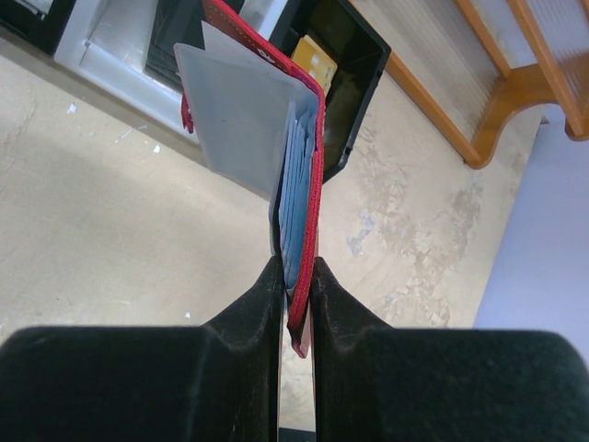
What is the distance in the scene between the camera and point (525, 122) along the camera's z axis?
70.1 centimetres

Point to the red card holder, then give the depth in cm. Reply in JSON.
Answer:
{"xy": [316, 175], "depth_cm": 11.8}

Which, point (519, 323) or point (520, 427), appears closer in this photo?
point (520, 427)

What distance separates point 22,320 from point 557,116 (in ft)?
3.07

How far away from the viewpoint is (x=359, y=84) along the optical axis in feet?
1.24

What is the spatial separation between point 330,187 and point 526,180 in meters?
0.54

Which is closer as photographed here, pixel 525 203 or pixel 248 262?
pixel 248 262

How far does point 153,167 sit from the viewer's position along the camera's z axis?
0.33 metres

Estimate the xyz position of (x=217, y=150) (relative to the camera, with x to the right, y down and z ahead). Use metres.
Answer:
(-0.046, -0.042, 0.200)

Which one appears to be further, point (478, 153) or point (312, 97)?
point (478, 153)

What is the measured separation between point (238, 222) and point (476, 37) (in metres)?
0.50

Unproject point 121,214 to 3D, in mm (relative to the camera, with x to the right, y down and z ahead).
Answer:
(-159, -10, 319)

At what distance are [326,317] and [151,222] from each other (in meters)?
0.29

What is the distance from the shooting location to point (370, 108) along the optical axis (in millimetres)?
469

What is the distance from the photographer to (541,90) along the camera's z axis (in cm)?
54.4

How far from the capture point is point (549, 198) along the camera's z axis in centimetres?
70.1

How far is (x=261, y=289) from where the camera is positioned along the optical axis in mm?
107

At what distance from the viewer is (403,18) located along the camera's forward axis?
0.48 m
